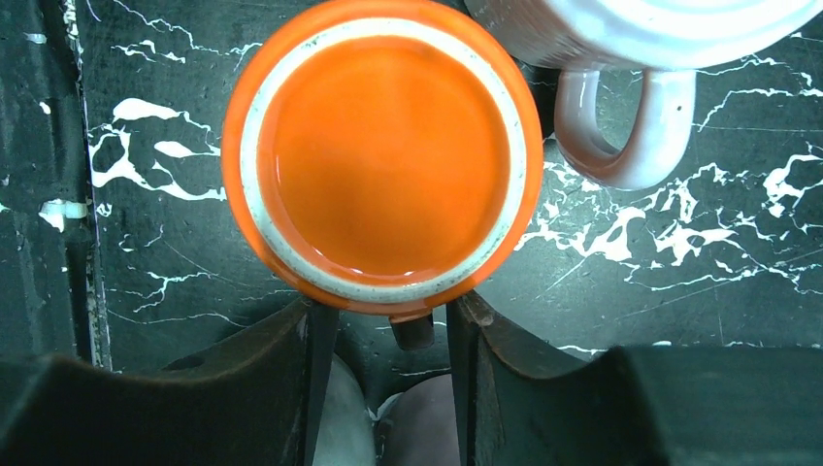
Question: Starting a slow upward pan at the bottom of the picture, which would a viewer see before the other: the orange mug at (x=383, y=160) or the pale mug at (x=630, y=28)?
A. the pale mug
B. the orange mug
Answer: B

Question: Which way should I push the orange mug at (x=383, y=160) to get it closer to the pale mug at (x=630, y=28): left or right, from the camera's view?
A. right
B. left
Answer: A

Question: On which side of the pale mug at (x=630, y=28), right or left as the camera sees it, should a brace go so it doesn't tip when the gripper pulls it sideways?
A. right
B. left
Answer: B

